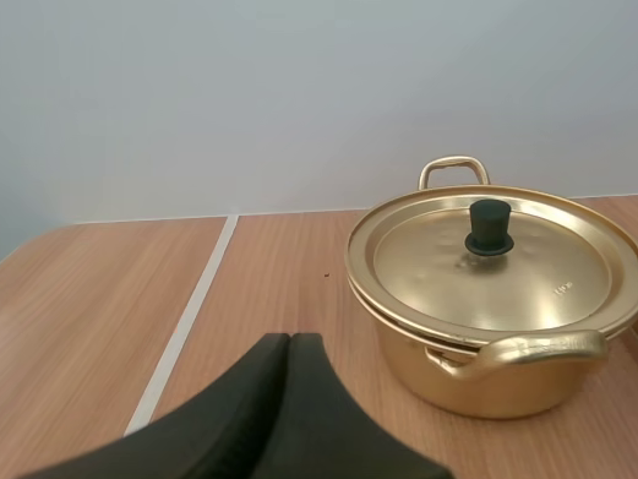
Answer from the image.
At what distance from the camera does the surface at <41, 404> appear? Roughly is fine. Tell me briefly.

Close to 308 millimeters.

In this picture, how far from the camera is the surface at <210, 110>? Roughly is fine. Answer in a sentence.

That's 454 millimeters.

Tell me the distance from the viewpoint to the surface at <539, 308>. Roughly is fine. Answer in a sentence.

That's 229 millimeters.

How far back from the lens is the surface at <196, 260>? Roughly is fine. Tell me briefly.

Approximately 439 millimeters.

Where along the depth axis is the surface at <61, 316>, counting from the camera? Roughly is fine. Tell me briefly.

Roughly 387 millimeters.

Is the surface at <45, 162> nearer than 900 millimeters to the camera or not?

Yes

